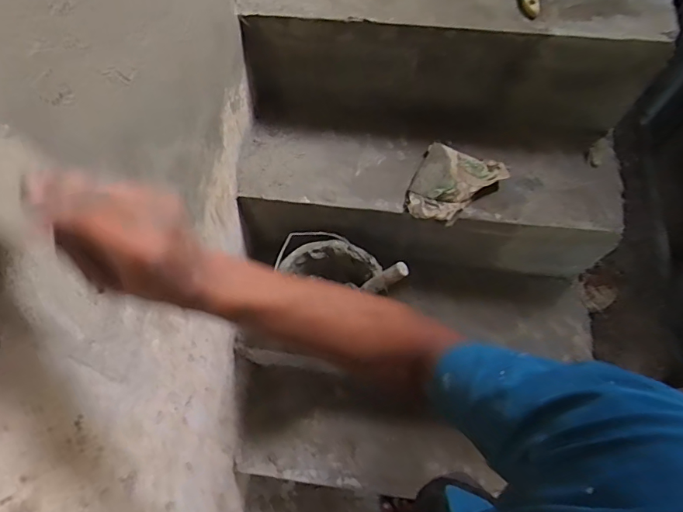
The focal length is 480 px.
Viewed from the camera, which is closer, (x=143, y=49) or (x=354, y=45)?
(x=143, y=49)

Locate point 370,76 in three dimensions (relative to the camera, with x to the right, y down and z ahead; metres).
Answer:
(0.064, -0.394, 1.052)

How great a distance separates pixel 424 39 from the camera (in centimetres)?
95.8

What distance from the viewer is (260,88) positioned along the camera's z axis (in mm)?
1086

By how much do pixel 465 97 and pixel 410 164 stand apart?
0.681ft

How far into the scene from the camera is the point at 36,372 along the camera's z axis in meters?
0.484

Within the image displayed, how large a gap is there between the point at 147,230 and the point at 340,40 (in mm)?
760

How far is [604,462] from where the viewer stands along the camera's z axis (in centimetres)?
26.2

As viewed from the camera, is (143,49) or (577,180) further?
(577,180)

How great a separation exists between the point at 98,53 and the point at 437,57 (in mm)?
675

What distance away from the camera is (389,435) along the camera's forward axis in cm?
131.5

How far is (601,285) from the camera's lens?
209.8 centimetres

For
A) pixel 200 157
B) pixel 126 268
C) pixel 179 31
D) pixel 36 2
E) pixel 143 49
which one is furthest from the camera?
pixel 200 157

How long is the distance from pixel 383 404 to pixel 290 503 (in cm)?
46.6

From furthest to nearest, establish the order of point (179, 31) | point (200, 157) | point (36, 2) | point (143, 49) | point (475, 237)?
point (475, 237), point (200, 157), point (179, 31), point (143, 49), point (36, 2)

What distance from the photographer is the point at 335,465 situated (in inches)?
50.27

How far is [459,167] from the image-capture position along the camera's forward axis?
1043 millimetres

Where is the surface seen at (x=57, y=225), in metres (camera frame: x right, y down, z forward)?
(-0.199, -0.021, 0.336)

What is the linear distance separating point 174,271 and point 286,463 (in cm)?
108.7

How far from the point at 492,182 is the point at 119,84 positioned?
28.39 inches

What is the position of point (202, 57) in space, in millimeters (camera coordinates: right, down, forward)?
(-238, -342, 826)

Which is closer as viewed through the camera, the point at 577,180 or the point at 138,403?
the point at 138,403

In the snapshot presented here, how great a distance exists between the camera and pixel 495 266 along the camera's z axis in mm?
1216
